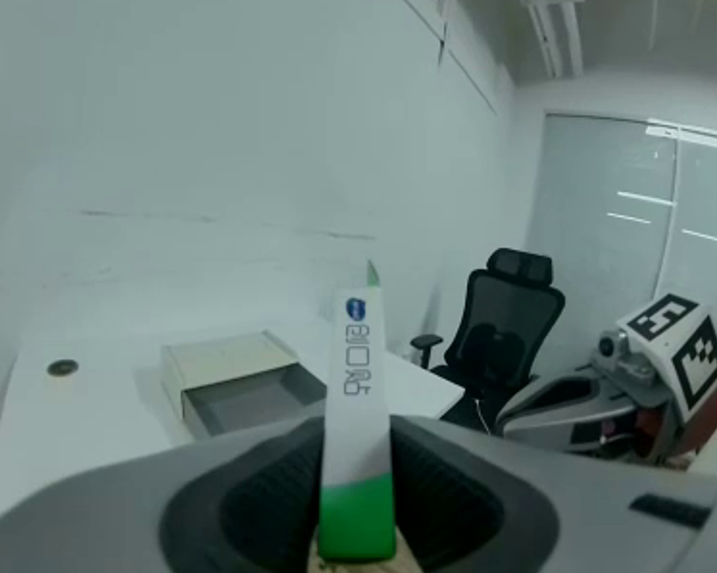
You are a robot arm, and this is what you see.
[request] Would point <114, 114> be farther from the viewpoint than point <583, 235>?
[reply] No.
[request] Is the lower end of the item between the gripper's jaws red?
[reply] No, its lower end is green.
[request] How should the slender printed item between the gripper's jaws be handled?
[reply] It should be held with a gentle, steady grip so that it is neither crushed nor allowed to slip.
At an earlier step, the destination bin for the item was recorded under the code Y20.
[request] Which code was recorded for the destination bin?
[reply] The destination bin was recorded under the code Y20.
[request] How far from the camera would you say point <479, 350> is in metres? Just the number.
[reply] 1.37
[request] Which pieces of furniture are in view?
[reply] A white table and a black office chair.
